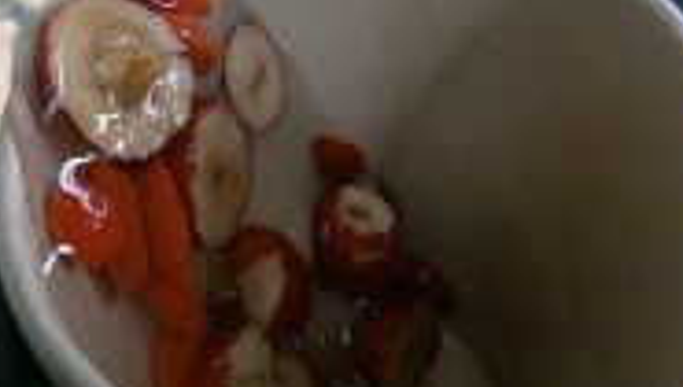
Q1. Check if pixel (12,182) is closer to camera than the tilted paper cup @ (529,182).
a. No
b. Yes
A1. b.

